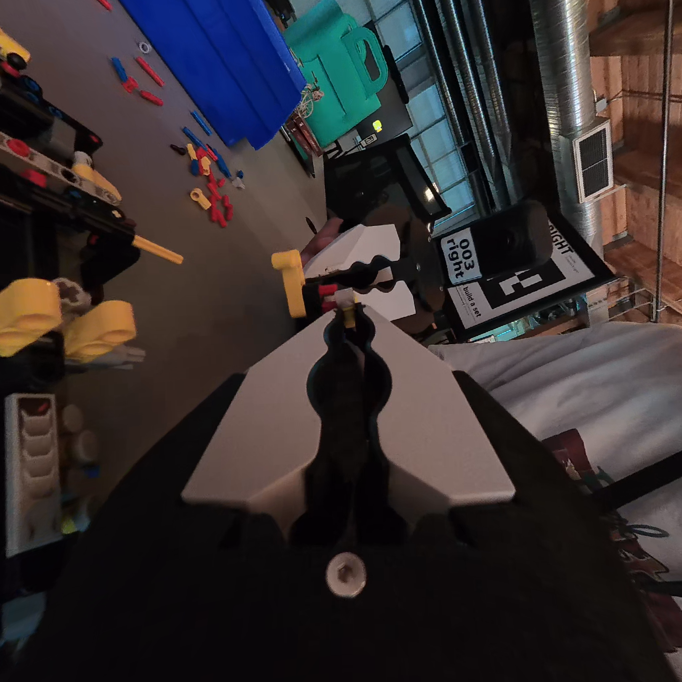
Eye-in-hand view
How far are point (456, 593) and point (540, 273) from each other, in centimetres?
About 78.8 centimetres.

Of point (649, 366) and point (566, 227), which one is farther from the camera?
Point (566, 227).

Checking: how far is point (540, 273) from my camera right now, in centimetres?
About 69.7 centimetres.

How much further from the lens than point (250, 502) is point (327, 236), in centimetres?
About 16.9 centimetres.

